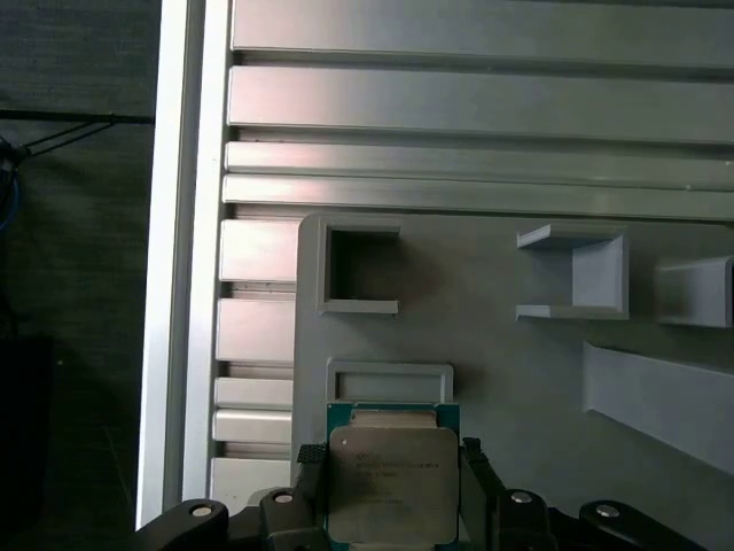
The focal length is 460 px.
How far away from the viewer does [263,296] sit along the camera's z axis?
232 mm

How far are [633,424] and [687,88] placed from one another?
17.4cm

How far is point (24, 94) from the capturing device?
1122 millimetres

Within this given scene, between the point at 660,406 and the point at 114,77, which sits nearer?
the point at 660,406

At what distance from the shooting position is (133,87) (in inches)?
44.19

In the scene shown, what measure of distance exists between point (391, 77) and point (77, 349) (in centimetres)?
112.8

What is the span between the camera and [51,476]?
105.9cm

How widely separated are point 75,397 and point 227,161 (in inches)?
43.02

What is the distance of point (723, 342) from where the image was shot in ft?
0.728

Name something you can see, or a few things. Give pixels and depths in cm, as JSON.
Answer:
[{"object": "cpu", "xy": [392, 486], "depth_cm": 14.6}, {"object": "grey fixture plate", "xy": [505, 380], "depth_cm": 22.1}]

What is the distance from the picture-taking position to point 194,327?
229 millimetres

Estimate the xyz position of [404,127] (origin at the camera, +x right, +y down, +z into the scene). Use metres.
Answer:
(0.020, -0.078, 0.232)

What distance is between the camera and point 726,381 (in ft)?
0.449

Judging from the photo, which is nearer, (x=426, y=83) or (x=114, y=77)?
(x=426, y=83)

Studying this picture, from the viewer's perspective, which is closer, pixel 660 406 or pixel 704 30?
pixel 660 406

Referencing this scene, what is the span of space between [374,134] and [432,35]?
0.199 feet

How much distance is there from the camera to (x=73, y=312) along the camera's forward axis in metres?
1.082

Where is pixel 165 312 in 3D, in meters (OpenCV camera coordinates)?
(-0.100, 0.016, 0.229)
